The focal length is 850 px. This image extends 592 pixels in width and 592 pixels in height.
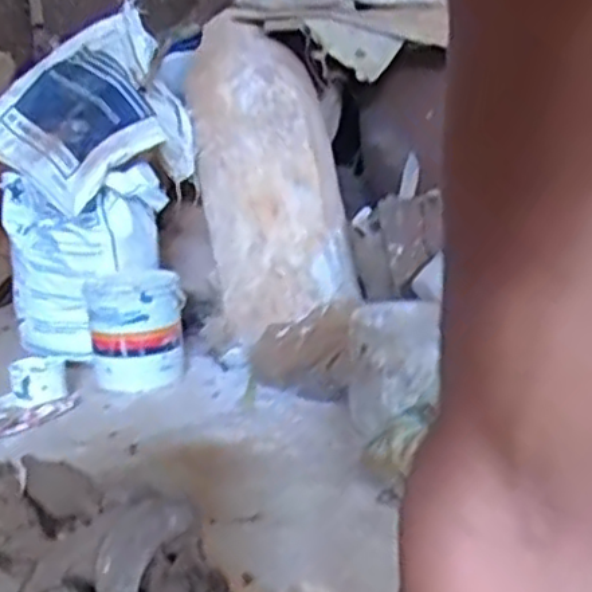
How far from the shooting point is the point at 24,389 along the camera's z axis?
1.38 m

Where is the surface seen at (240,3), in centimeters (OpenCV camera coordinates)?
(-12.5, -61.2, 189.7)

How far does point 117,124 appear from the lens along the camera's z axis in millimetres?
1529

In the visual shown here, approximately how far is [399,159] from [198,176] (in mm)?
422

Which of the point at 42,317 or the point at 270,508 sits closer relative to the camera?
the point at 270,508

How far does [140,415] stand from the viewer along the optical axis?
140.1 cm

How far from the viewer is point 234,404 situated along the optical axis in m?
1.43

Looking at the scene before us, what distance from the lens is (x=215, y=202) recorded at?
1688 millimetres

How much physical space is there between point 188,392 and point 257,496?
447mm

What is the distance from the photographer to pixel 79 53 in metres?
1.64

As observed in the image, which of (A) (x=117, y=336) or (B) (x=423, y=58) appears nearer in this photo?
(A) (x=117, y=336)

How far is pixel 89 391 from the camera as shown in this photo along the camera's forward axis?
148.3cm

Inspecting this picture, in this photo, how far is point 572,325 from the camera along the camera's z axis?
278 mm

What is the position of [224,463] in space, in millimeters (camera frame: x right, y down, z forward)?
(-101, 237, 1184)

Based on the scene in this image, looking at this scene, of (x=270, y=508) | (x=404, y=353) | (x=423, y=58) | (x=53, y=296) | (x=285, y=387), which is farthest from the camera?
(x=423, y=58)

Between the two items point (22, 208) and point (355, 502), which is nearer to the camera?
point (355, 502)

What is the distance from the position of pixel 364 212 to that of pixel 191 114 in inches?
15.31

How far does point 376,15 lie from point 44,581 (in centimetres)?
140.1

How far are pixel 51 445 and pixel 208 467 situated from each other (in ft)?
0.88

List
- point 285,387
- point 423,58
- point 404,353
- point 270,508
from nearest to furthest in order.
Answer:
1. point 270,508
2. point 404,353
3. point 285,387
4. point 423,58

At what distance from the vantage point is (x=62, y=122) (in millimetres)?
1554

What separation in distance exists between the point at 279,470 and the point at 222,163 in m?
0.74

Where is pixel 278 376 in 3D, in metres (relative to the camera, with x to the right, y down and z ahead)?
(-0.031, 0.138, 1.445)
